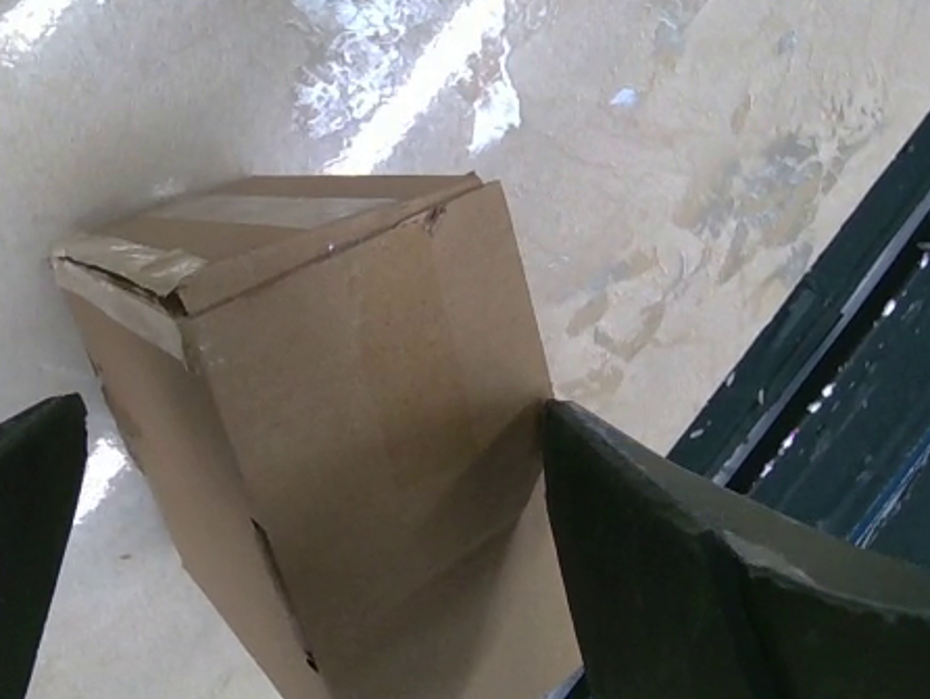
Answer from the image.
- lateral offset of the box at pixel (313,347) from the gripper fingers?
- Right: 0.2cm.
